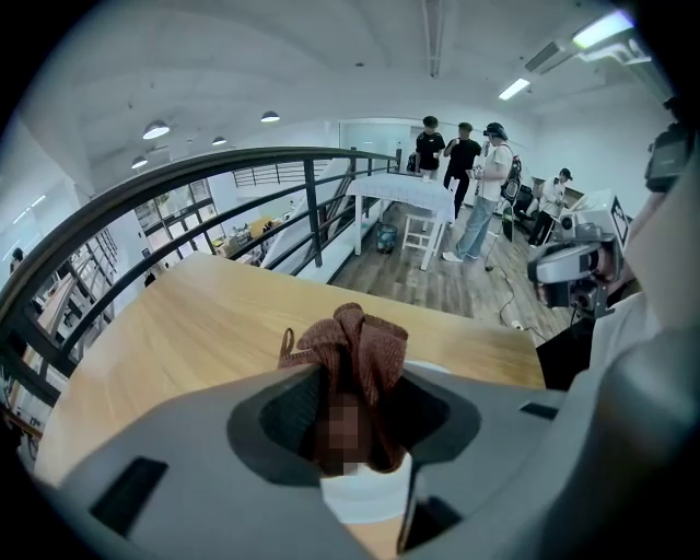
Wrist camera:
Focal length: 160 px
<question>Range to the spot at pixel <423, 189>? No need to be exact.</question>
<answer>1.2 metres</answer>
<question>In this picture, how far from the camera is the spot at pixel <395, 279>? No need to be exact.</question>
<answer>1.5 metres</answer>
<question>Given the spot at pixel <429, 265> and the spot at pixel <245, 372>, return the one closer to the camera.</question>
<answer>The spot at pixel <245, 372></answer>
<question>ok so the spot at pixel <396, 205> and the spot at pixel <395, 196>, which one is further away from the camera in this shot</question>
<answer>The spot at pixel <396, 205></answer>
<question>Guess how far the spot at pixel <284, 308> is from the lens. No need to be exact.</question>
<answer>0.2 metres</answer>
